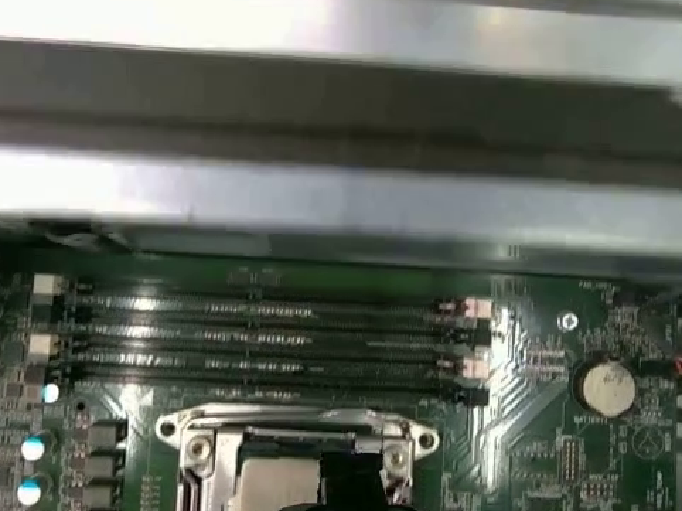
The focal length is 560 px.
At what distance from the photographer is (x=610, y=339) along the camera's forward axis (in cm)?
21.6

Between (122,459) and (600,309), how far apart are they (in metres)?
0.18

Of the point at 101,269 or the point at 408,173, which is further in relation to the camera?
the point at 101,269

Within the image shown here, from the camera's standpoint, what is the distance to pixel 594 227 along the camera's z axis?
0.207ft

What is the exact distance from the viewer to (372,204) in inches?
2.40

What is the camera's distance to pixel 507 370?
0.694 feet

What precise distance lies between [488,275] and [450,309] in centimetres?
1.9

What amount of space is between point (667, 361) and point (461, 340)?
81 millimetres

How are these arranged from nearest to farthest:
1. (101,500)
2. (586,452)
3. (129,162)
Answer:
(129,162)
(101,500)
(586,452)

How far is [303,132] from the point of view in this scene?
0.06 meters

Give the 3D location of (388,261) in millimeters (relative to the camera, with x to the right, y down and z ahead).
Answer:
(17, 2, 207)

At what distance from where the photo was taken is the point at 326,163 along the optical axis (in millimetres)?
61

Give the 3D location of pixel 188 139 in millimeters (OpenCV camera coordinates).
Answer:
(-16, -12, 59)

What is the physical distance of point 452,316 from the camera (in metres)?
0.21

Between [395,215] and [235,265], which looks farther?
[235,265]

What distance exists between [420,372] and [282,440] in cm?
5.6

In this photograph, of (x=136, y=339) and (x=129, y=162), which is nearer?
(x=129, y=162)

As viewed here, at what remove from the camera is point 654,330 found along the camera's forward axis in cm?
21.7

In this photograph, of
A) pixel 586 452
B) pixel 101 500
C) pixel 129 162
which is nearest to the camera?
pixel 129 162

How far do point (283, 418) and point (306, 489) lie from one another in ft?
0.08

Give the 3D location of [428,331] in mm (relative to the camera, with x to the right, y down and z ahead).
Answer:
(32, 28, 207)

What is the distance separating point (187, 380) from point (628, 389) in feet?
0.53

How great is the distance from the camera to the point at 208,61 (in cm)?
5.9
